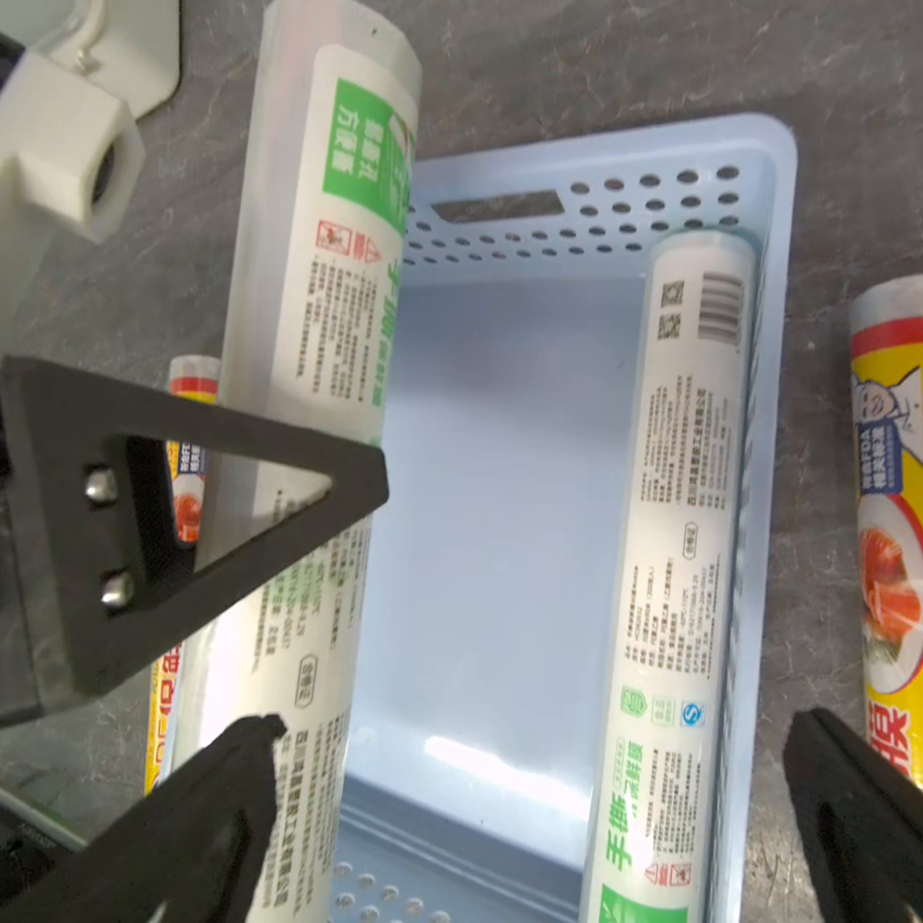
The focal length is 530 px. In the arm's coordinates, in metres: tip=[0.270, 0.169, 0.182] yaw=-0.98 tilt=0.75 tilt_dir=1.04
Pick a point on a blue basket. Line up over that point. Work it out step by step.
Blue basket: at (515, 355)
Spot straight below the gripper: (647, 658)
Offset right in the picture: about -0.078 m
Offset up in the picture: about 0.145 m
Picture right, in the arm's axes = (cos(yaw), sin(yaw)) = (cos(-0.98), sin(-0.98)) = (0.557, -0.830)
Picture up, in the arm's axes = (-sin(yaw), cos(yaw)) = (0.830, 0.557)
Move = offset right * picture right + offset up * picture up = -0.078 * (0.557, -0.830) + 0.145 * (0.830, 0.557) = (0.077, 0.146) m
New position = tip + move = (0.270, 0.169) + (0.077, 0.146) = (0.347, 0.315) m
Length of the move = sqrt(0.077^2 + 0.146^2) = 0.165 m
Already lined up (within 0.02 m)? 0.165 >= 0.02, so no
